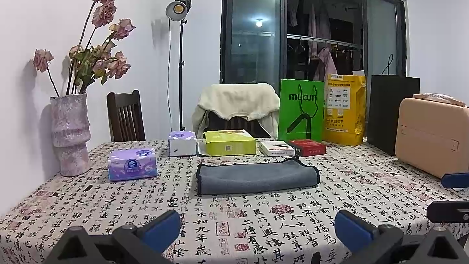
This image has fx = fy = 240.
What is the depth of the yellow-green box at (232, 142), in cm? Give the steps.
Physical span ≈ 17.3 cm
Endpoints: (205, 143), (256, 142)
Span in the image = √((256 − 205)² + (143 − 142)²) = 51 px
Depth = focal length × physical span ÷ span in the image = 240 × 17.3 ÷ 51 = 81.4 cm
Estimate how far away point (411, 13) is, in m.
2.381
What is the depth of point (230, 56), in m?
2.286
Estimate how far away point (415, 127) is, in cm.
67.7
